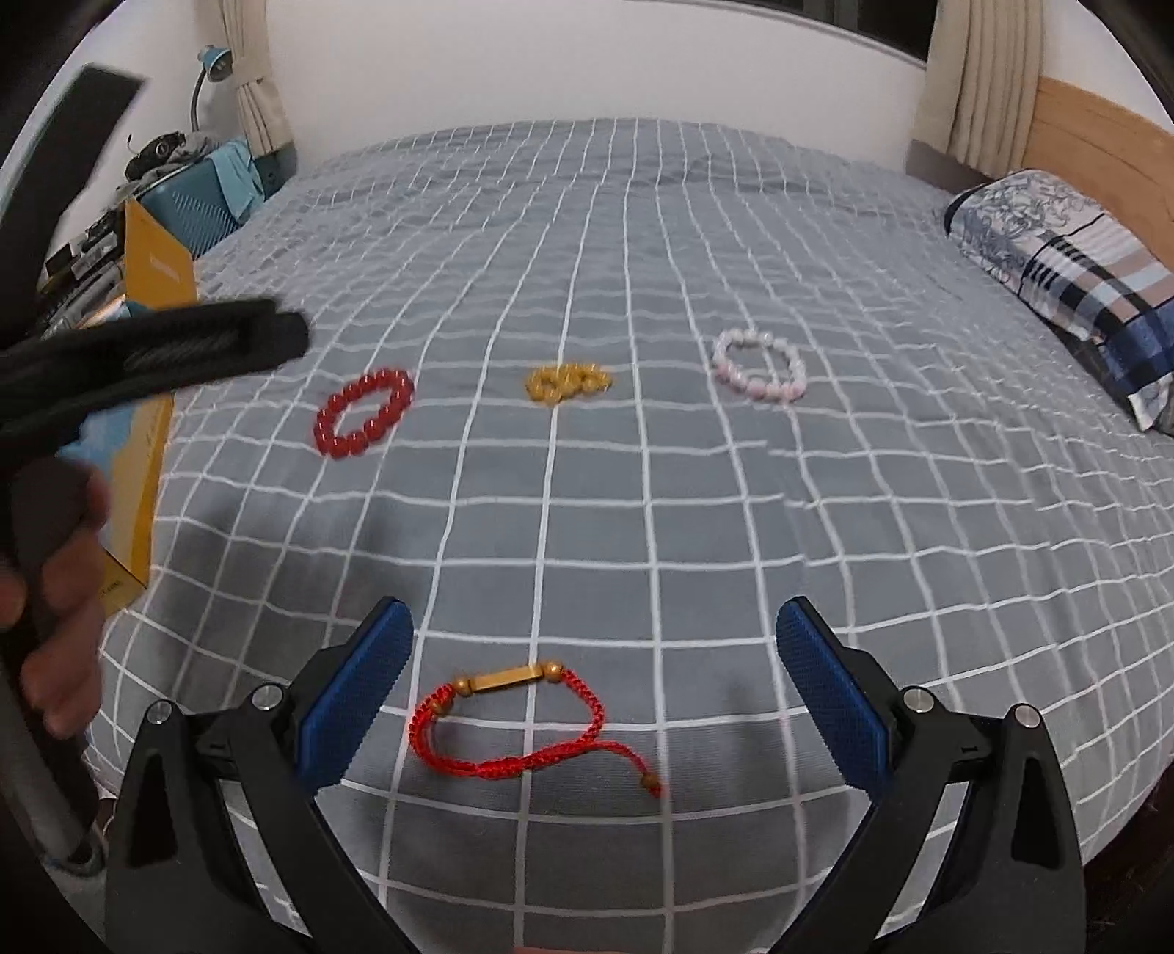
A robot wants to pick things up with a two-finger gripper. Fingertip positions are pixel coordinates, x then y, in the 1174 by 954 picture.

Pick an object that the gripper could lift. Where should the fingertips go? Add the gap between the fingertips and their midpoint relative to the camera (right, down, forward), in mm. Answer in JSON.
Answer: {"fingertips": [[696, 354], [817, 371]], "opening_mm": 89, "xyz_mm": [110, -80, 293]}

